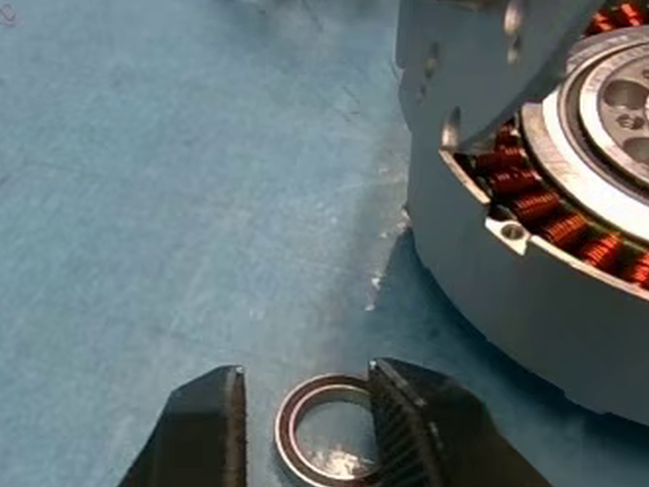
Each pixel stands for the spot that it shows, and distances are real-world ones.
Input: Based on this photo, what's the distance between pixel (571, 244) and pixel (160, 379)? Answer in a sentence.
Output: The vector from pixel (571, 244) to pixel (160, 379) has a length of 2.8 inches.
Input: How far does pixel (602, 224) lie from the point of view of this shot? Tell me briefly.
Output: Pixel (602, 224) lies at roughly 4.9 inches from the camera.
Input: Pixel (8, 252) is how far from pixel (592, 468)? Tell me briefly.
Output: Between pixel (592, 468) and pixel (8, 252), the distance is 4.5 inches.
